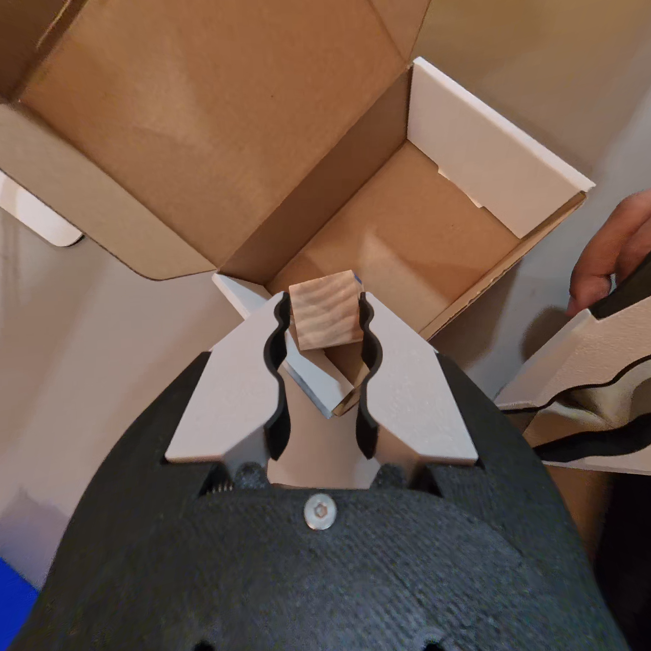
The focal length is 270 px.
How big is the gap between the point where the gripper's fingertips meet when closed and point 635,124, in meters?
0.206

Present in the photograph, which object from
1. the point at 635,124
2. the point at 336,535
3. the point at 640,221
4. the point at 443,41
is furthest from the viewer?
the point at 443,41

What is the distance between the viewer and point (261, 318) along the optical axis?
11.2 centimetres

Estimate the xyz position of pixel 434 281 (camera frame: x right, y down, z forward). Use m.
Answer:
(0.072, -0.029, 0.179)

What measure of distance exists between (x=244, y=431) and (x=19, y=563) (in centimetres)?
36.7

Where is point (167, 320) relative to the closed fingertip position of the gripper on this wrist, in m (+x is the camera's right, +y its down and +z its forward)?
(-0.131, 0.010, 0.074)

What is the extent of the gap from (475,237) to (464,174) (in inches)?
1.50

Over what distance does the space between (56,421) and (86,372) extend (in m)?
0.055

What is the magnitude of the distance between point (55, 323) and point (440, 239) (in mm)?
341

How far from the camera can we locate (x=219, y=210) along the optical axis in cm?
14.0

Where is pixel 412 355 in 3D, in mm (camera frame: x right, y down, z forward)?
(30, 10, 94)

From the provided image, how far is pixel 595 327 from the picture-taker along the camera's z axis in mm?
103

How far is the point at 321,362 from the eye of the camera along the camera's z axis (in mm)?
171

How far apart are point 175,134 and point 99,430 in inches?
9.63

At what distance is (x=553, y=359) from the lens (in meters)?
0.115

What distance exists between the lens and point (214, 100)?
0.420ft

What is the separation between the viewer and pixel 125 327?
9.30 inches

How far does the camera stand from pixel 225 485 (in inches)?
2.56

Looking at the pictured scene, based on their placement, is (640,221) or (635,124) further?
(635,124)

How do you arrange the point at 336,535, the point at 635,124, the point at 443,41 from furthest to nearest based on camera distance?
1. the point at 443,41
2. the point at 635,124
3. the point at 336,535

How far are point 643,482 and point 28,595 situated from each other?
1.568 feet

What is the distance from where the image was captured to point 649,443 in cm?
10.4

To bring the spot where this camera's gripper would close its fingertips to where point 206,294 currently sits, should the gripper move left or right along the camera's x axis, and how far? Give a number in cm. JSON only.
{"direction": "left", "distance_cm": 9.6}

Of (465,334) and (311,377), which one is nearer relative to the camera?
(311,377)

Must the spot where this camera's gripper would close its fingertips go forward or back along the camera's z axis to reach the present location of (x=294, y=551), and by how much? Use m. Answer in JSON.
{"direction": "back", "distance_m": 0.107}

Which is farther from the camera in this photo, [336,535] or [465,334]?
[465,334]

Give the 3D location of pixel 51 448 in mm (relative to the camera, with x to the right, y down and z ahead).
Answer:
(-248, 112, 247)
